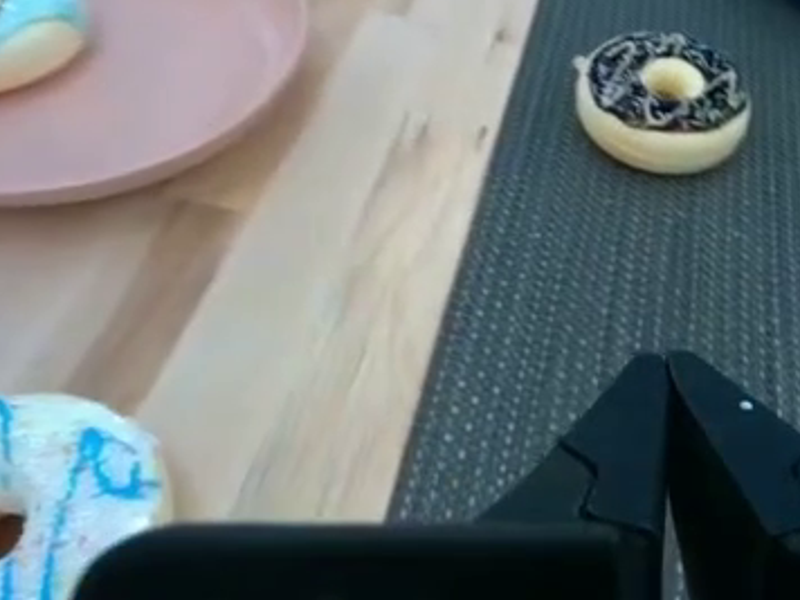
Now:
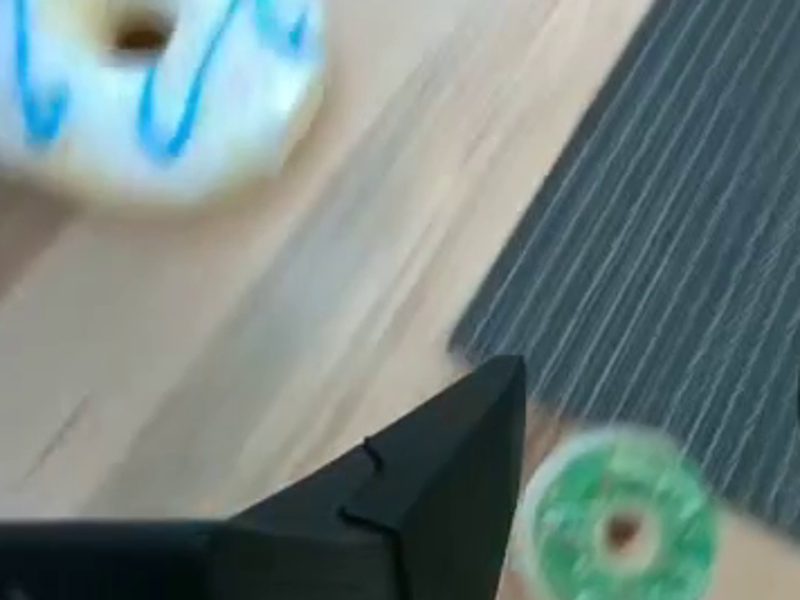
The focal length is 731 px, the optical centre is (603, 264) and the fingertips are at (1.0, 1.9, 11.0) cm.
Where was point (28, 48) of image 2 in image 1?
out of view
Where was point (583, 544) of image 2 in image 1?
out of view
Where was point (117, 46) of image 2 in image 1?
out of view
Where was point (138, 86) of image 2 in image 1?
out of view
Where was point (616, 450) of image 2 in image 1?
out of view
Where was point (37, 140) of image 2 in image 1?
out of view
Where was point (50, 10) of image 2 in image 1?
out of view
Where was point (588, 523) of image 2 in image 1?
out of view
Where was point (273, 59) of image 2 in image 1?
[116, 507]
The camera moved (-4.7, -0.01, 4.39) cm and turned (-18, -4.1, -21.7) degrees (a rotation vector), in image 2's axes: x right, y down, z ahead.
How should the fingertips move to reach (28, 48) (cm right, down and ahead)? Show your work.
Same point in image 1: out of view, so can't triangulate
Depth: about 15.7 cm
Right of the camera: about -12.5 cm
Down from the camera: about -4.7 cm
Offset = (right, down, depth) - fingertips = (-12.5, -4.7, 15.7) - (1.0, 1.9, 11.0) = (-13.5, -6.6, 4.7) cm
Would closing now pinch that exact spot? no
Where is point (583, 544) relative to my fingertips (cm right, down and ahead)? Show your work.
Same point in image 1: out of view, so can't triangulate
Depth: about 17.6 cm
Right of the camera = (x - centre x) * depth / focal length = (583 - 603) * 17.6 / 731 = -0.5 cm
Down from the camera = (y - centre y) * depth / focal length = (544 - 264) * 17.6 / 731 = 6.7 cm
Offset = (right, down, depth) - fingertips = (-0.5, 6.7, 17.6) - (1.0, 1.9, 11.0) = (-1.5, 4.8, 6.6) cm
Would closing now pinch that exact spot? no
